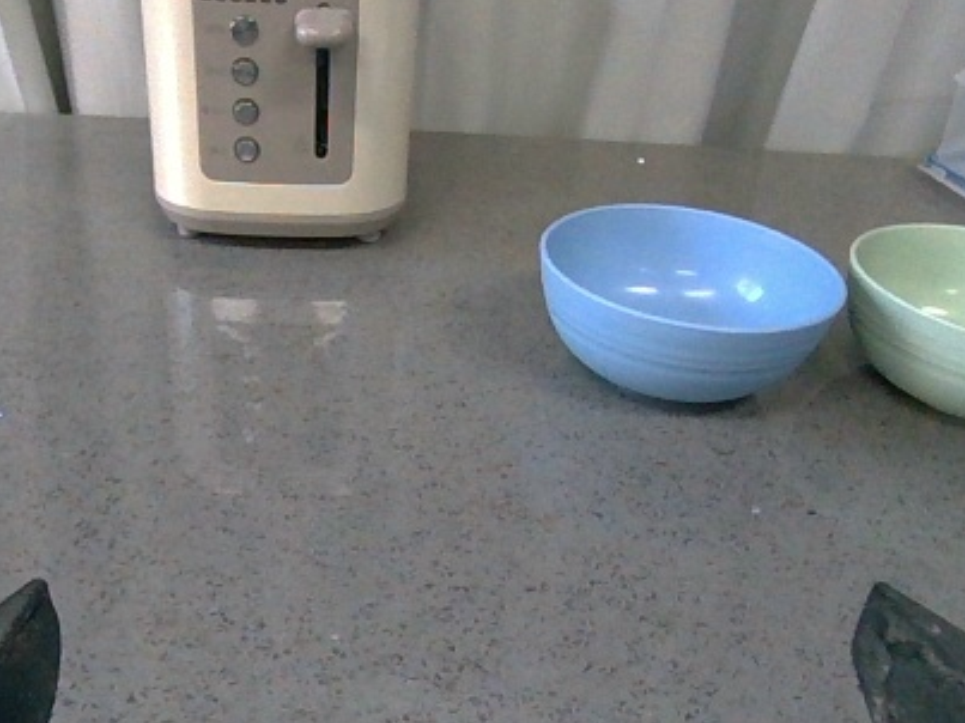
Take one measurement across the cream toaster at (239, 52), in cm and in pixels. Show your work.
Real size ≈ 14.1 cm
Edges: (146, 50), (412, 57)
Size in pixels = √((412 − 146)² + (57 − 50)²) = 266 px
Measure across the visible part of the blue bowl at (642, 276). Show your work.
Real size ≈ 11.5 cm
Edges: (544, 283), (826, 326)
Size in pixels = √((826 − 544)² + (326 − 283)²) = 285 px
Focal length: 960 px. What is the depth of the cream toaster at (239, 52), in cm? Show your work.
Distance = focal length × real size ÷ size in pixels = 960 × 14.1 ÷ 266 = 50.9 cm
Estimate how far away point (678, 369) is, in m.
0.39
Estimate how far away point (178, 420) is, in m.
0.41
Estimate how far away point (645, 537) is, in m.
0.35
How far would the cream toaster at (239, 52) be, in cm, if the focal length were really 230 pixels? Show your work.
Distance = focal length × real size ÷ size in pixels = 230 × 14.1 ÷ 266 = 12.2 cm
